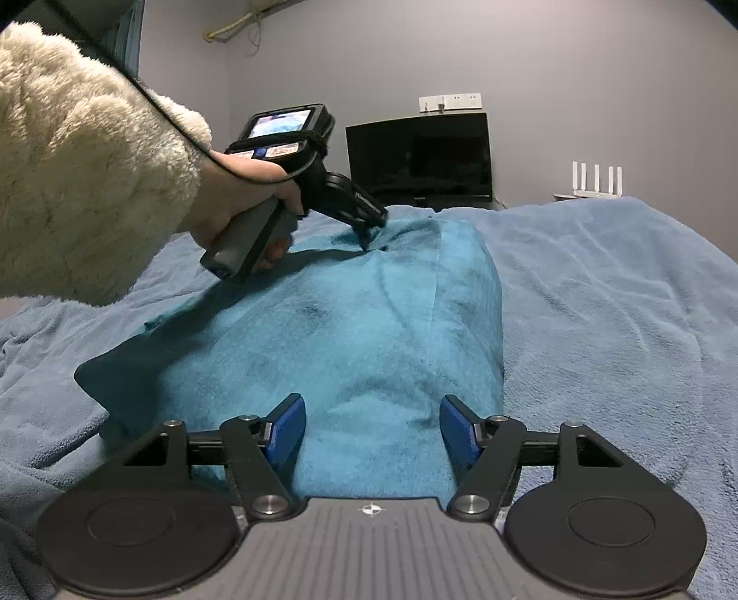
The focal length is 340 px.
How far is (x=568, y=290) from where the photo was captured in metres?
0.43

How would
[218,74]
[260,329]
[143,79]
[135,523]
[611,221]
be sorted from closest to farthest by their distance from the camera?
[135,523], [260,329], [611,221], [143,79], [218,74]

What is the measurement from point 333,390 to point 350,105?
2.10 meters

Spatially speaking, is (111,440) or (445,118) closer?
(111,440)

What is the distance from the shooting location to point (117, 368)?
208 mm

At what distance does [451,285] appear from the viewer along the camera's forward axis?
0.28m

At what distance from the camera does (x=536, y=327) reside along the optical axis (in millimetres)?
354

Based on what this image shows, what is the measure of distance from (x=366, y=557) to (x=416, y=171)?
182.8 centimetres

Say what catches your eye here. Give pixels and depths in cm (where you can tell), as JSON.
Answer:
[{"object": "cream fluffy sleeve", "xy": [88, 185]}, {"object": "pale blue fleece bedspread", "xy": [600, 296], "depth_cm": 38.9}, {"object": "folded teal terry garment", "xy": [369, 333]}, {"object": "black television screen", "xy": [418, 159], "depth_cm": 162.6}]

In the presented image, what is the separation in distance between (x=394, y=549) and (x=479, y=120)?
70.92 inches

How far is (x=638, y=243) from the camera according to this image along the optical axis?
1.590ft

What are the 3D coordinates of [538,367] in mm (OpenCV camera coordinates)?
(152, 39, 288)

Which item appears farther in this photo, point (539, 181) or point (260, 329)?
point (539, 181)

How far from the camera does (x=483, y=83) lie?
56.87 inches

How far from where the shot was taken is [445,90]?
155.0 centimetres

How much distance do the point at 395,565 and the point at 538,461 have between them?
62 millimetres

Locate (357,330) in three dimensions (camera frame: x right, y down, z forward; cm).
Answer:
(-0.9, 0.4, 21.8)

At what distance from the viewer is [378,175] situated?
173.7 centimetres
